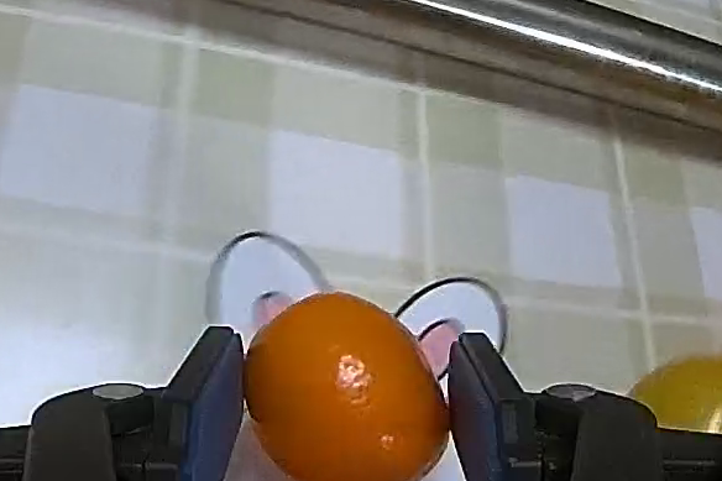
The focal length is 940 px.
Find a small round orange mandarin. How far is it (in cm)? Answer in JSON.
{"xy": [348, 408], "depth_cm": 14.5}
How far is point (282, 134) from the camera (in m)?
0.241
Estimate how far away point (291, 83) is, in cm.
25.1
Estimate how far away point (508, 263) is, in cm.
24.2
